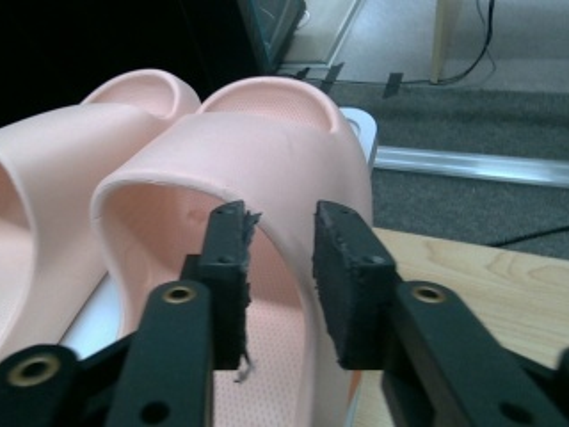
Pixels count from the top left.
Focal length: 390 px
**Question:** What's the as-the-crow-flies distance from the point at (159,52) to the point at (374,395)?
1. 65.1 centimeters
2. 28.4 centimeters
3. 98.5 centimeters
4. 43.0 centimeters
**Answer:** 3. 98.5 centimeters

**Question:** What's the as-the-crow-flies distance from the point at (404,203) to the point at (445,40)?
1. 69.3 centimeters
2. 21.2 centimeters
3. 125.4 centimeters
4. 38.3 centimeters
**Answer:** 1. 69.3 centimeters

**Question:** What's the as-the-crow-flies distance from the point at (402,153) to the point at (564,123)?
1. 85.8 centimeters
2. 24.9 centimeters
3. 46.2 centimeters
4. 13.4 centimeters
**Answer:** 3. 46.2 centimeters

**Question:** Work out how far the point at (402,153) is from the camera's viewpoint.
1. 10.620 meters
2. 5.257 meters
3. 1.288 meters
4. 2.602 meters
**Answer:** 3. 1.288 meters

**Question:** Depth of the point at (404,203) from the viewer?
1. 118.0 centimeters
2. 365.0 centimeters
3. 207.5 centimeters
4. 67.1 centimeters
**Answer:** 1. 118.0 centimeters

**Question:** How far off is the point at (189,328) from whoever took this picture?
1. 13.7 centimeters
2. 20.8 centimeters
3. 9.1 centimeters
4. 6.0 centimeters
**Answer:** 4. 6.0 centimeters

